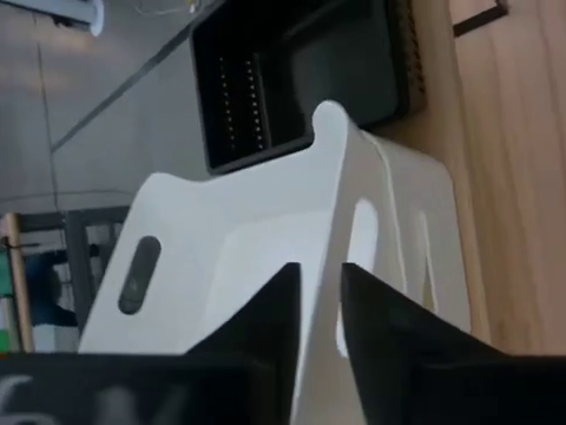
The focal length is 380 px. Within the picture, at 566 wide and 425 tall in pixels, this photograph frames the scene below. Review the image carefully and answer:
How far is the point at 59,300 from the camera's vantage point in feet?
7.59

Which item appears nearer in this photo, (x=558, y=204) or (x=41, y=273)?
(x=558, y=204)

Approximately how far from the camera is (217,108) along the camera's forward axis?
0.29 meters

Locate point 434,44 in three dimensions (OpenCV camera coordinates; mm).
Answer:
(89, -98, 220)

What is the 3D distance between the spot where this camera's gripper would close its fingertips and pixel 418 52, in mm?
173

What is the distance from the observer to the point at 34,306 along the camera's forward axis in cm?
217.4

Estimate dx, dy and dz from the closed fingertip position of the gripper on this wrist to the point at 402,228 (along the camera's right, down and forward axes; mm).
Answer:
(41, -13, 60)

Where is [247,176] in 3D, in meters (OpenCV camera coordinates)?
(-0.024, -0.025, 0.262)

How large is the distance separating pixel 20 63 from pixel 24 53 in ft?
0.38

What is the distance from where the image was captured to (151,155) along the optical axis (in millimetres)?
2396

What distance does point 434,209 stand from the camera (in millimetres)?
197

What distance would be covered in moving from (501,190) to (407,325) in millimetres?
313

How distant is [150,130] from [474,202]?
95.37 inches

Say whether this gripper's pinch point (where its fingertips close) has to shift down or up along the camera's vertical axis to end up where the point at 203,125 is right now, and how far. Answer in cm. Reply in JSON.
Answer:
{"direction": "up", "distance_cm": 8.3}

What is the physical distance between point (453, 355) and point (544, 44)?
0.34 metres

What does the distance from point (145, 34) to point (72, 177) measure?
5.034 ft

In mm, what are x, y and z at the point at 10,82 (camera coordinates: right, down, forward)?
(-2949, -1410, 4170)

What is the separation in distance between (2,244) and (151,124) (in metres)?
1.03

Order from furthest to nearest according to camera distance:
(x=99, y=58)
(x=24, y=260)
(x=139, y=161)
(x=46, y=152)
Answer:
(x=46, y=152) > (x=99, y=58) > (x=139, y=161) > (x=24, y=260)

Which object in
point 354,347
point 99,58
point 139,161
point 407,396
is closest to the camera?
point 407,396

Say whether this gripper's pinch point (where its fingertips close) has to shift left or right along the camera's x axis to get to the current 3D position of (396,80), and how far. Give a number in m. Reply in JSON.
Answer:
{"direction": "right", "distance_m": 0.040}

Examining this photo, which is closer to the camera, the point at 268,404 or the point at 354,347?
the point at 268,404

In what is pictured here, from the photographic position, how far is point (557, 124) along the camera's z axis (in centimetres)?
29.5

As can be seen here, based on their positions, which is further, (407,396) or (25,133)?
(25,133)

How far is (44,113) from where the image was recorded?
3.65 m

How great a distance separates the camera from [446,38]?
21.7 centimetres

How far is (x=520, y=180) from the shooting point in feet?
1.04
